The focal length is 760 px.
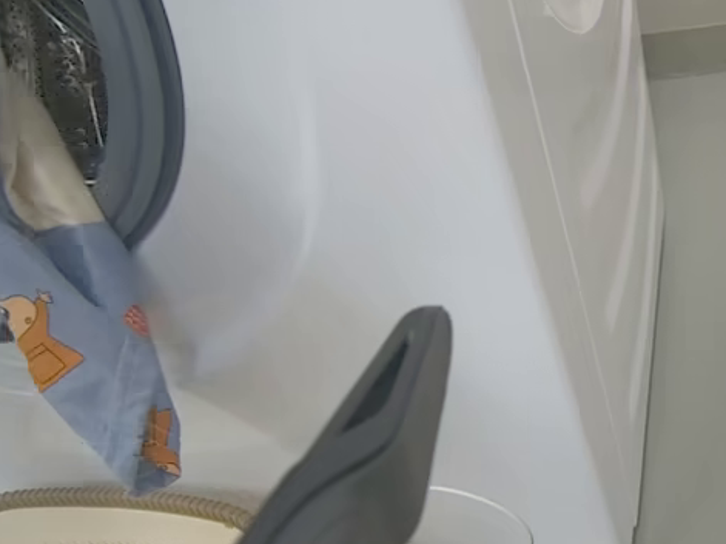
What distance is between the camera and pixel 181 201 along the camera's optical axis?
387 millimetres

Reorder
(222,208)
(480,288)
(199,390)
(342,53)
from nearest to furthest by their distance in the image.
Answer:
(342,53)
(480,288)
(222,208)
(199,390)

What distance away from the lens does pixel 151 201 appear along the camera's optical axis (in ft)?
1.284

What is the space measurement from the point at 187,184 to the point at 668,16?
2.490 ft

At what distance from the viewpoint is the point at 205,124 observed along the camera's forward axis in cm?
34.8

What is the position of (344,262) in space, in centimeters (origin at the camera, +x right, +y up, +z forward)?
(-0.6, 0.4, 34.8)

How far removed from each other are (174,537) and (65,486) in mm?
94

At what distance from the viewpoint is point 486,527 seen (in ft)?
1.550

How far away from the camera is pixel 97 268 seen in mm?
390

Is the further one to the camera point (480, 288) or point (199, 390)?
point (199, 390)

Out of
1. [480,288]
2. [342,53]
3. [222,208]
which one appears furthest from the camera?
[222,208]

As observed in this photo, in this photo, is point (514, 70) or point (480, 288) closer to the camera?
point (514, 70)

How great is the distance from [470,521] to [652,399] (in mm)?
197

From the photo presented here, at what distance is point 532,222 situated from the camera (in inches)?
12.15

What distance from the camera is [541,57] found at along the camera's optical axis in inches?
12.63

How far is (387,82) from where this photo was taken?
0.909 feet

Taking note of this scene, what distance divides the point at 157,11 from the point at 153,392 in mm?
171

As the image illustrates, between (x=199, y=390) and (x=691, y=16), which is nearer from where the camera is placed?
(x=199, y=390)

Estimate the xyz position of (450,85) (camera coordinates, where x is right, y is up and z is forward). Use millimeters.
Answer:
(31, 66, 269)

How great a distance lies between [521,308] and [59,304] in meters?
0.201

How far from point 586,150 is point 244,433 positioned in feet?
0.830

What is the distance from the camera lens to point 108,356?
0.381 metres

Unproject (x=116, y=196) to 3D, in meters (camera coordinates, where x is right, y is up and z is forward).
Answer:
(-0.111, 0.036, 0.394)
